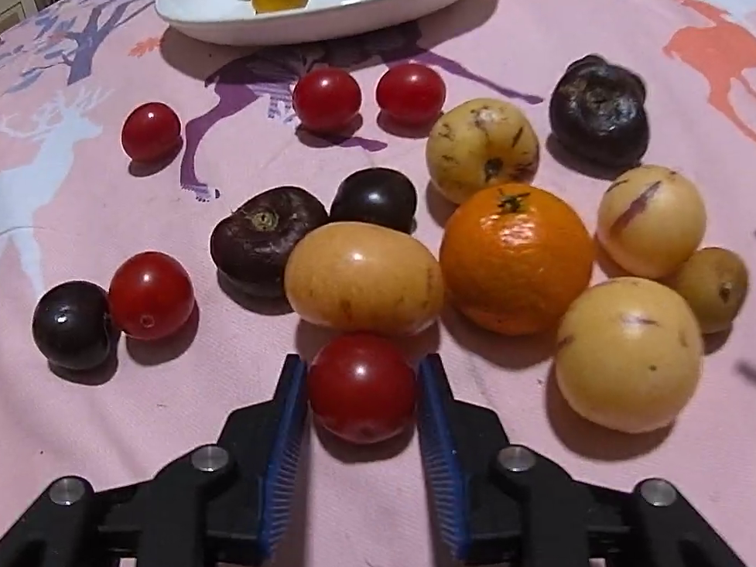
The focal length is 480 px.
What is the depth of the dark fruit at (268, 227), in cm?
16.7
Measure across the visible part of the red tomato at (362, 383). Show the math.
True size ≈ 2.8 cm
Edge pixels: (362, 333), (362, 443)
Size in the image = 443 − 333 = 110 px
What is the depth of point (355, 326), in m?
0.119
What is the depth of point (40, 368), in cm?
14.6
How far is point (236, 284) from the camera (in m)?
0.154
